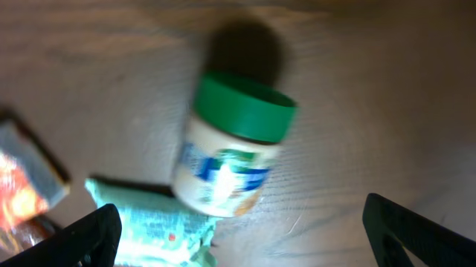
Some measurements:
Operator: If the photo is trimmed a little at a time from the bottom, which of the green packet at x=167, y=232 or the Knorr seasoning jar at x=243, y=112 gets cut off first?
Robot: the green packet
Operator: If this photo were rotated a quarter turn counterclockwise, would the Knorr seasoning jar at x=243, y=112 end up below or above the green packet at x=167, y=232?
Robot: above
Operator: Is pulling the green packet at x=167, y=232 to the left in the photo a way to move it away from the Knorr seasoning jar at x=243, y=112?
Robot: yes
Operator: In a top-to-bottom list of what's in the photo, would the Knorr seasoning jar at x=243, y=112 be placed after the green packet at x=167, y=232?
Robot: no
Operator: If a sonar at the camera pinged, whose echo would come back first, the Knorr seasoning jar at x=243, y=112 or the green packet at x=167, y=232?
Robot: the Knorr seasoning jar
